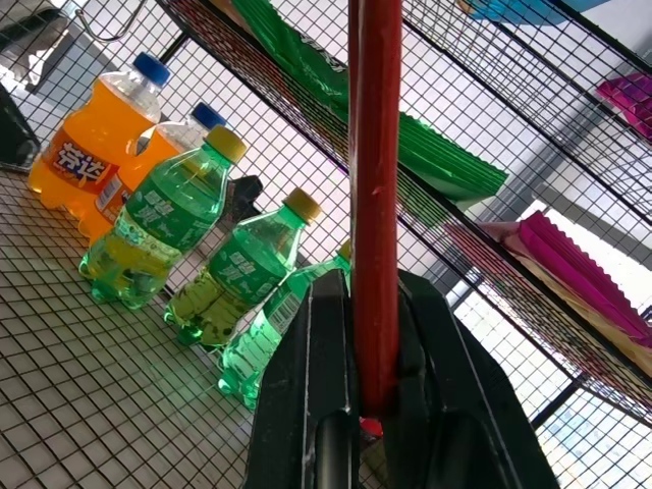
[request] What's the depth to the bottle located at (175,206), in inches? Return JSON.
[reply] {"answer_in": 11.3}
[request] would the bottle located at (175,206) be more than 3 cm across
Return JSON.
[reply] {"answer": true}
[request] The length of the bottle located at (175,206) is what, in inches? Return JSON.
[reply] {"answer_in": 6.2}
